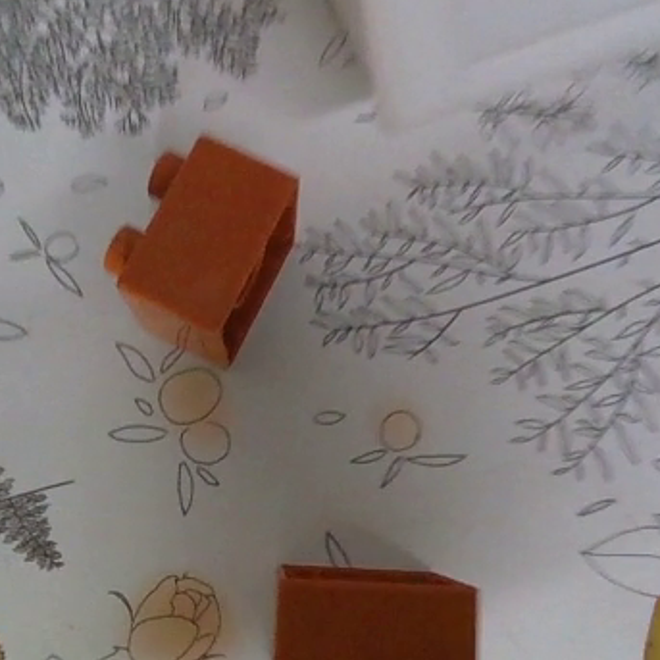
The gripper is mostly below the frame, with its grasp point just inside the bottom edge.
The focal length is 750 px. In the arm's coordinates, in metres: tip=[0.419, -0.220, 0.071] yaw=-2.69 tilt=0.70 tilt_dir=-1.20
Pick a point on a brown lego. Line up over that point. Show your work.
Brown lego: at (380, 641)
Spot straight below the gripper: (310, 623)
Error right in the picture ≈ 0.011 m
Error up in the picture ≈ -0.003 m
Picture right, in the arm's axes = (cos(yaw), sin(yaw)) = (cos(-2.69), sin(-2.69)) = (-0.900, -0.436)
Picture up, in the arm's axes = (-sin(yaw), cos(yaw)) = (0.436, -0.900)
Move = error right × picture right + error up × picture up = 0.011 × (-0.900, -0.436) + (-0.003) × (0.436, -0.900) = (-0.011, -0.002) m
Goal = tip + move = (0.419, -0.220) + (-0.011, -0.002) = (0.408, -0.222) m
Distance to move = √((-0.011)² + (-0.002)²) = 0.011 m
Lined up before the move (within 0.02 m)? 0.011 < 0.02, so yes
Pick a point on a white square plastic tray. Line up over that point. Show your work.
White square plastic tray: at (456, 8)
Spot straight below the gripper: (310, 623)
Error right in the picture ≈ 0.026 m
Error up in the picture ≈ 0.100 m
Picture right, in the arm's axes = (cos(yaw), sin(yaw)) = (cos(-2.69), sin(-2.69)) = (-0.900, -0.436)
Picture up, in the arm's axes = (-sin(yaw), cos(yaw)) = (0.436, -0.900)
Move = error right × picture right + error up × picture up = 0.026 × (-0.900, -0.436) + 0.100 × (0.436, -0.900) = (0.020, -0.101) m
Goal = tip + move = (0.419, -0.220) + (0.020, -0.101) = (0.439, -0.321) m
Distance to move = √(0.020² + (-0.101)²) = 0.103 m
Lined up before the move (within 0.02 m)? 0.103 ≥ 0.02, so no
